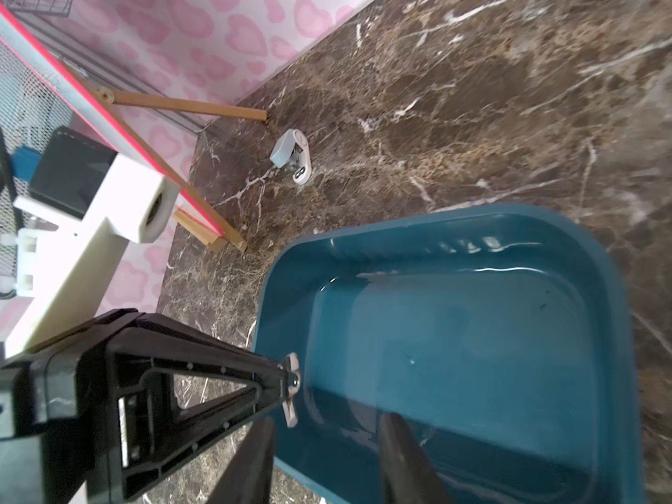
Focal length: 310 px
the wing nut @ (292, 389) distance from viewpoint = 161 mm
camera-to-spot at (193, 365) distance = 136 mm
depth order the spot at (400, 432) vs the spot at (292, 195) - farther = the spot at (292, 195)
camera proximity the spot at (122, 215) vs the spot at (305, 270) = the spot at (122, 215)
the spot at (354, 40) camera distance = 408 mm
the spot at (317, 341) depth estimate = 307 mm
the spot at (354, 40)–the wing nut @ (292, 389) distance = 408 mm
